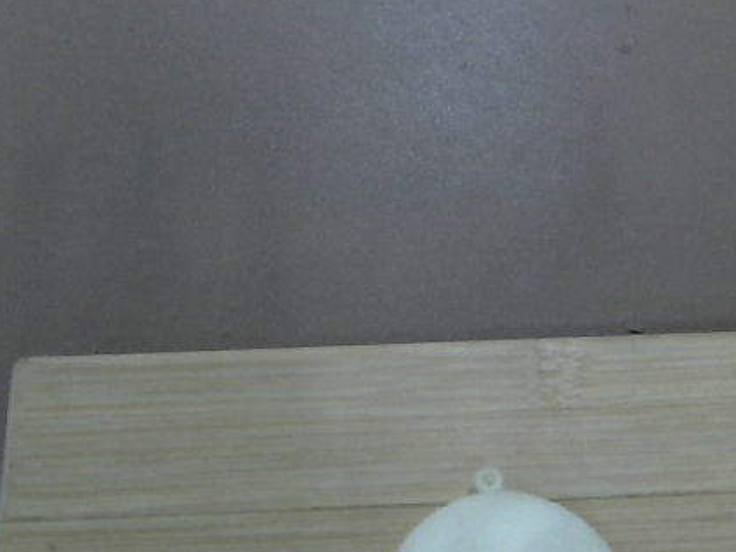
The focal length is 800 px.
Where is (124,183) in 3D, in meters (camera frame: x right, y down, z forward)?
(-0.075, -0.028, 0.246)

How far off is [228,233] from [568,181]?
10.6 cm

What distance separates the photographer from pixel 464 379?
0.214 meters

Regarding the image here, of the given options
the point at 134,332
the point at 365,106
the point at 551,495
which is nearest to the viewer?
the point at 551,495

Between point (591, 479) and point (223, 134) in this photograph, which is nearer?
point (591, 479)

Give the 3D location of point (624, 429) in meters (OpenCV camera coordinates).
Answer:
(0.067, 0.040, 0.210)

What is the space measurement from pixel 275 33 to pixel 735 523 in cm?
19.8

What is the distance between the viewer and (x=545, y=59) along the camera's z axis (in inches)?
10.33

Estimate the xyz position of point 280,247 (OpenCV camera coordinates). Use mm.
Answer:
(-26, -9, 241)

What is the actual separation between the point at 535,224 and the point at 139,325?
0.398 ft

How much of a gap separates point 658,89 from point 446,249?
0.298ft

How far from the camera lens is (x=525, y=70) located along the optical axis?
0.857 feet

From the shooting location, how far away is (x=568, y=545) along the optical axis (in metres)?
0.176

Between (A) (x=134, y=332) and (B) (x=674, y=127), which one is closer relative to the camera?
(A) (x=134, y=332)

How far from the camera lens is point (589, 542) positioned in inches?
7.10

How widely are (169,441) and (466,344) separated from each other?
3.20 inches

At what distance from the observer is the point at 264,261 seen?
240 mm

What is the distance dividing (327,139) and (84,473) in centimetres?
11.9

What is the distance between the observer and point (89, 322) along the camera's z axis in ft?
0.764

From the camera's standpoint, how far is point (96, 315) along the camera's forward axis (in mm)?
234

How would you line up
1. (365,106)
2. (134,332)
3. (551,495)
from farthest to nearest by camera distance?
(365,106), (134,332), (551,495)

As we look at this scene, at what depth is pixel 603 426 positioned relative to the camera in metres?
0.210

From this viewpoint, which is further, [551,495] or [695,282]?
[695,282]
